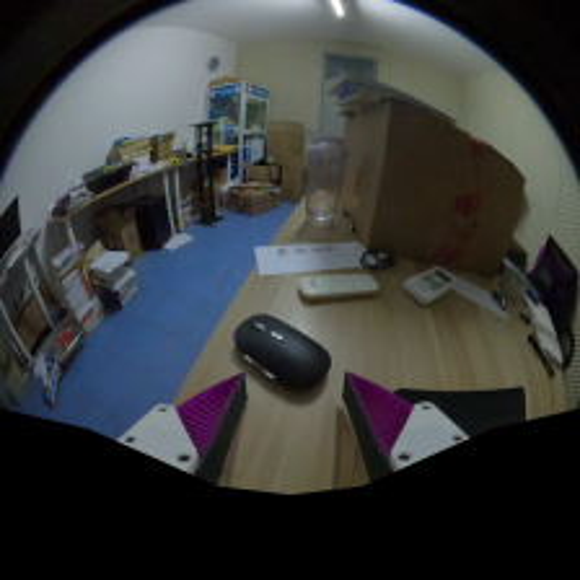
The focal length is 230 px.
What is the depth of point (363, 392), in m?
0.13
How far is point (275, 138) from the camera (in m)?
2.66
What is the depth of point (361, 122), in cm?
41.4
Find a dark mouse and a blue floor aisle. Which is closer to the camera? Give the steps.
Dark mouse: at (280, 350), depth ~ 20.6 cm
Blue floor aisle: at (141, 358), depth ~ 95.9 cm
Depths: 20.6 < 95.9
Closer to the camera: dark mouse
